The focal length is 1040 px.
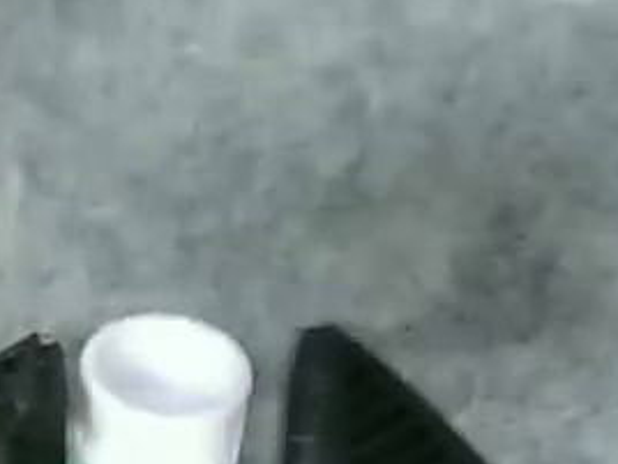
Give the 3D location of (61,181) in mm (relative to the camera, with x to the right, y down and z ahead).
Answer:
(-28, -6, 115)

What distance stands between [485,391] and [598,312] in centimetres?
1.6

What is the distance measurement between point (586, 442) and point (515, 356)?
1.7cm

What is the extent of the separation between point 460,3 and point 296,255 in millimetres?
33

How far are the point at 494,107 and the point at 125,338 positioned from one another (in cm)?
5.0

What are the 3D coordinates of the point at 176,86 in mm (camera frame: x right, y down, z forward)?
(-14, -15, 110)

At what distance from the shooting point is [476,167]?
0.118m

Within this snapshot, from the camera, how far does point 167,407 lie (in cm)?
12.1

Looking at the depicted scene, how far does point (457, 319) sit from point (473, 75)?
0.031 meters

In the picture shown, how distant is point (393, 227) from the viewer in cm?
12.1

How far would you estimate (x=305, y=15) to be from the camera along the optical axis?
0.108 metres

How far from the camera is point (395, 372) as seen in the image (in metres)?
0.123

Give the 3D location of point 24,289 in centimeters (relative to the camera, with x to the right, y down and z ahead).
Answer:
(-3.4, 0.7, 12.1)

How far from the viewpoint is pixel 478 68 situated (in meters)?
0.112

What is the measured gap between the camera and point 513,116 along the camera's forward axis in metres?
0.115

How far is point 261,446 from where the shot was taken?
137mm

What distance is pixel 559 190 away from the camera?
12.0 cm
